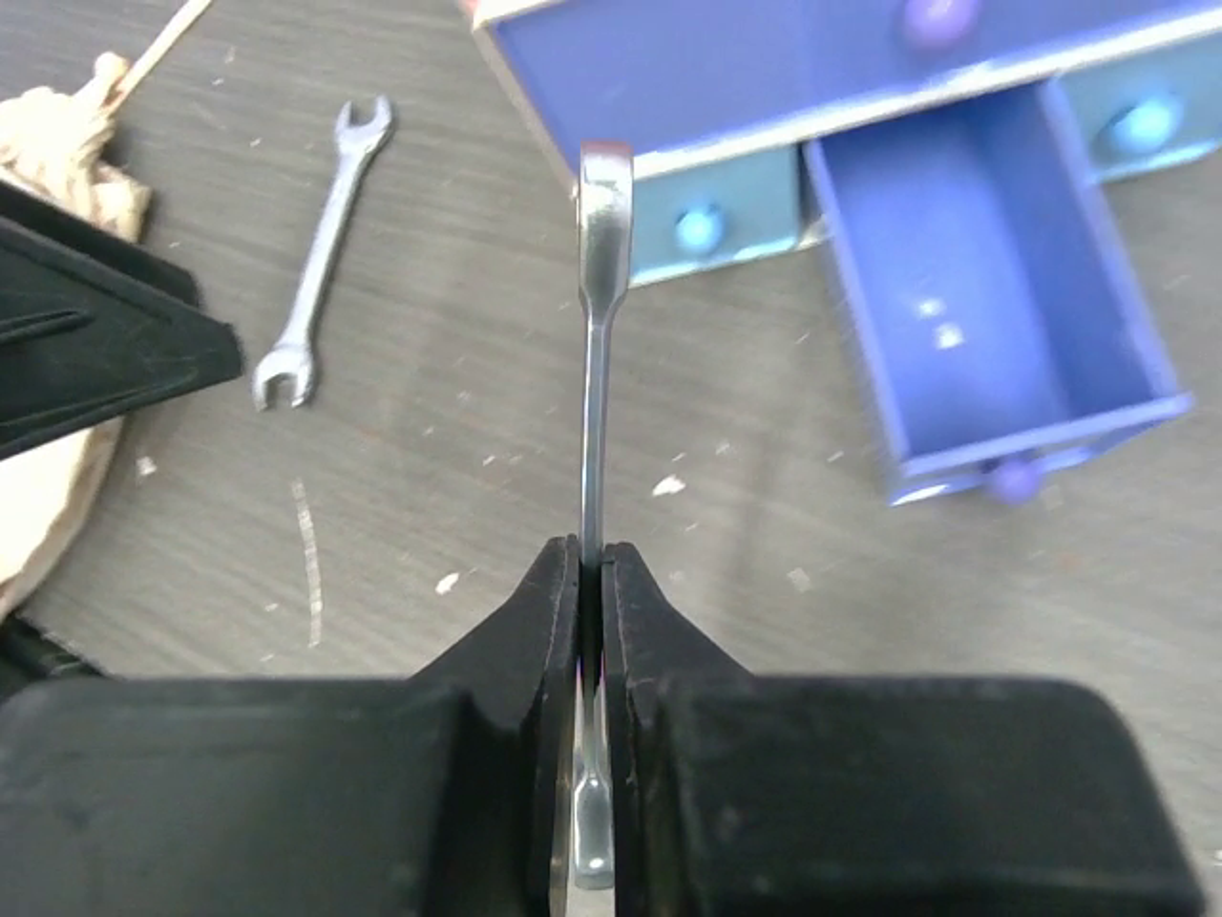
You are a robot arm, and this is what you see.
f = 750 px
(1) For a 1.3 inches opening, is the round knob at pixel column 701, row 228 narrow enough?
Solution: Yes
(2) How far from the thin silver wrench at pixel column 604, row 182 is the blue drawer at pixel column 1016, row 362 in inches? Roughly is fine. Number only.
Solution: 9
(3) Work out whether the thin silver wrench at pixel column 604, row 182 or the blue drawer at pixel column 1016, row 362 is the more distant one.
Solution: blue drawer
